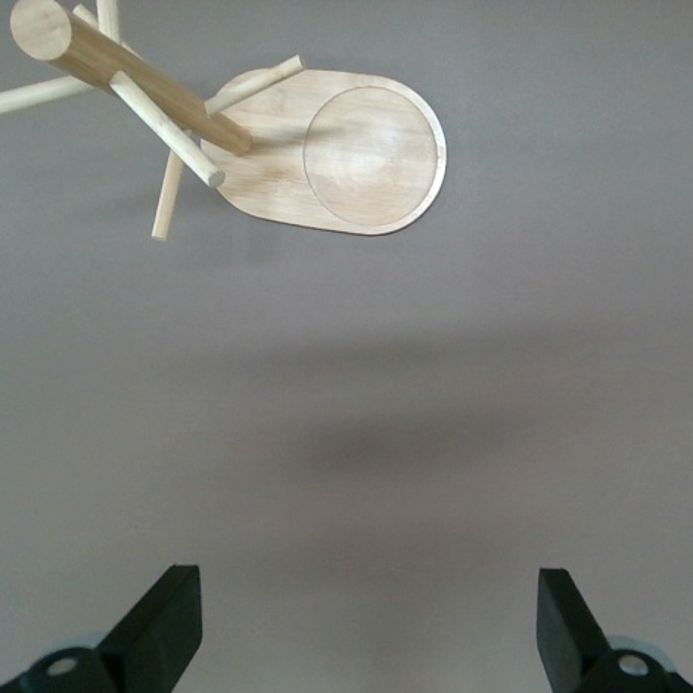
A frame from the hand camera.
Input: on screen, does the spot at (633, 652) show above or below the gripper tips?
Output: below
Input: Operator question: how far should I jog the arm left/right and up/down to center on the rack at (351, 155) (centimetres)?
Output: left 4.0 centimetres / up 21.2 centimetres
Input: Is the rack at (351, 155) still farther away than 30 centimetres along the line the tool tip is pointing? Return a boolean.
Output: true
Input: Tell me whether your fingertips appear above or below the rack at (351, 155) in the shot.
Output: below
